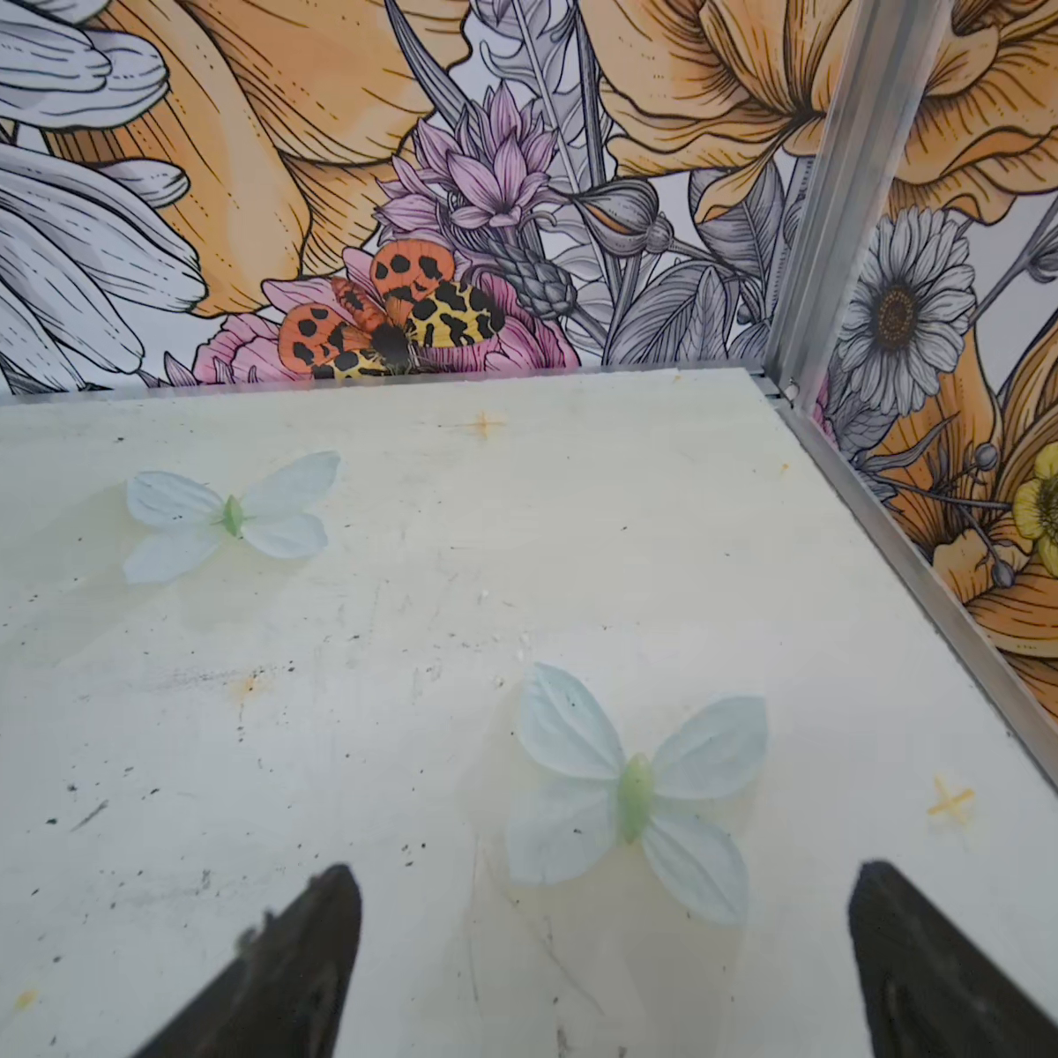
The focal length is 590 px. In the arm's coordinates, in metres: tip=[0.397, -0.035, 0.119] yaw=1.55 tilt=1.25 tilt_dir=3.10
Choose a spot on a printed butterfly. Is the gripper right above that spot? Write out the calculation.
Printed butterfly: at (174, 504)
Where the gripper would land: (578, 1029)
Offset right in the picture ≈ -0.213 m
Offset up in the picture ≈ 0.204 m
Picture right, in the arm's axes = (cos(yaw), sin(yaw)) = (cos(1.55), sin(1.55)) = (0.021, 1.000)
Picture up, in the arm's axes = (-sin(yaw), cos(yaw)) = (-1.000, 0.021)
Move = offset right × picture right + offset up × picture up = -0.213 × (0.021, 1.000) + 0.204 × (-1.000, 0.021) = (-0.208, -0.209) m
Goal = tip + move = (0.397, -0.035) + (-0.208, -0.209) = (0.189, -0.244) m
Distance to move = √((-0.208)² + (-0.209)²) = 0.295 m
Lined up (within 0.02 m)? 0.295 ≥ 0.02, so no
